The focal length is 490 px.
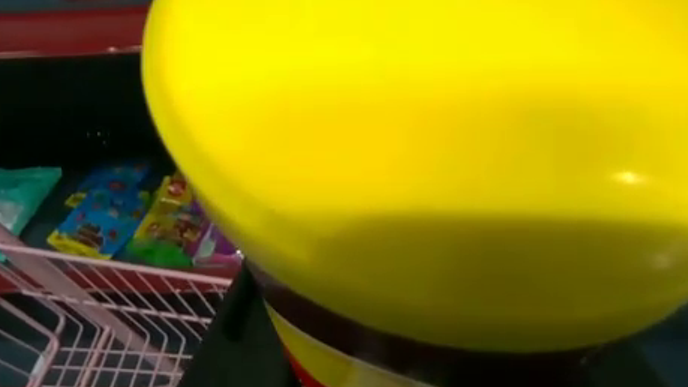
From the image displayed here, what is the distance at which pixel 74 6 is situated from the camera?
478 mm

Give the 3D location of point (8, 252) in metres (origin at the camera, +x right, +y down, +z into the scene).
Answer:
(-0.369, 0.066, 0.543)

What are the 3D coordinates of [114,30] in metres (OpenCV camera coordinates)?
(-0.213, -0.151, 0.466)

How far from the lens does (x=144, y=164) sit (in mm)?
909

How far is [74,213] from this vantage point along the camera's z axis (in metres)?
0.794

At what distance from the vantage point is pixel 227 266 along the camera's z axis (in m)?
0.720

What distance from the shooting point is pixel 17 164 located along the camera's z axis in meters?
0.968

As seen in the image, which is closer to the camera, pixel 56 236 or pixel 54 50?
pixel 54 50

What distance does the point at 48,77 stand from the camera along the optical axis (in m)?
0.846

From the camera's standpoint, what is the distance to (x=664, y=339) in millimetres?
1016

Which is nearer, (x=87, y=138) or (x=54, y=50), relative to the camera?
(x=54, y=50)

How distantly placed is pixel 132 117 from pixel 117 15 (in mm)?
474

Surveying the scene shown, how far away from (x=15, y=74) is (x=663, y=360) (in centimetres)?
134.7

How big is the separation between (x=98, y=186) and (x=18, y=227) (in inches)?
5.30

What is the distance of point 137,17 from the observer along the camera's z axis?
459mm

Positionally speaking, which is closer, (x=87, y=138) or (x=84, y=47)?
(x=84, y=47)

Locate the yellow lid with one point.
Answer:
[466,131]

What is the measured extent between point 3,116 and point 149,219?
36.9 cm
